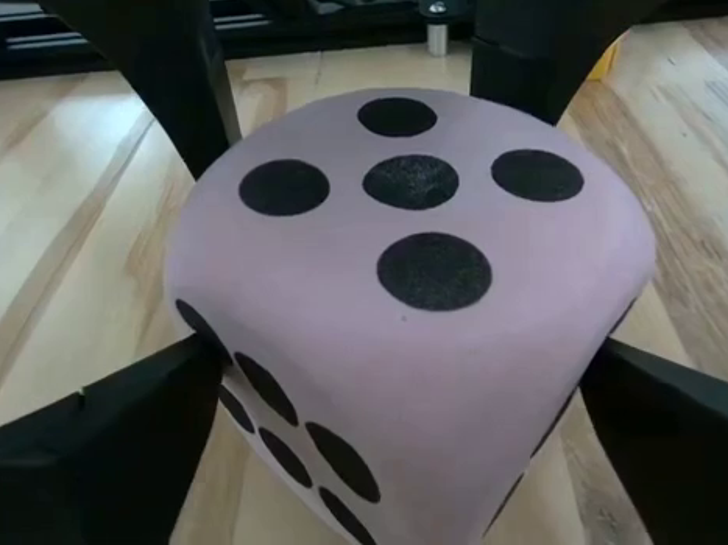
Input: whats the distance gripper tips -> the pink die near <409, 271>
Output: Roughly 0.042 meters
